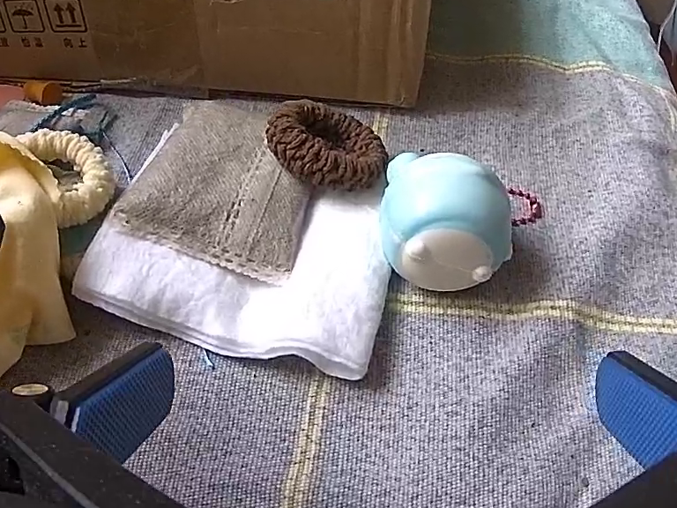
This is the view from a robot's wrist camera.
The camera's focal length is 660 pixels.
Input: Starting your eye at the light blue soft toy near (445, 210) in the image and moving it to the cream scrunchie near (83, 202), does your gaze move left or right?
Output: left
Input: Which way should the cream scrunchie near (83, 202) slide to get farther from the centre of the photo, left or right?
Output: left
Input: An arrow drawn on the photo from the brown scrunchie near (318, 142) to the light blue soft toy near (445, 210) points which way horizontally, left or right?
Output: right
